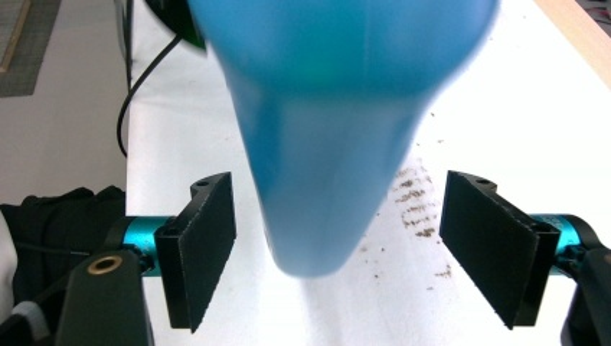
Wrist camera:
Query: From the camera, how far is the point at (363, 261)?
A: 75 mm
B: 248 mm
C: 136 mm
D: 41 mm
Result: B
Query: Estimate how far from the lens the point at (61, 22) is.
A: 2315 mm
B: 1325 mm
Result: B
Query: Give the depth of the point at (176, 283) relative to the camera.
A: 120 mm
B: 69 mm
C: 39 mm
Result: B
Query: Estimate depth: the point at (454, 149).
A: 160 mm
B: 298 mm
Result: B
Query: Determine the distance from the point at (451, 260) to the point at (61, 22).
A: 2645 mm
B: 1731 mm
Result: B
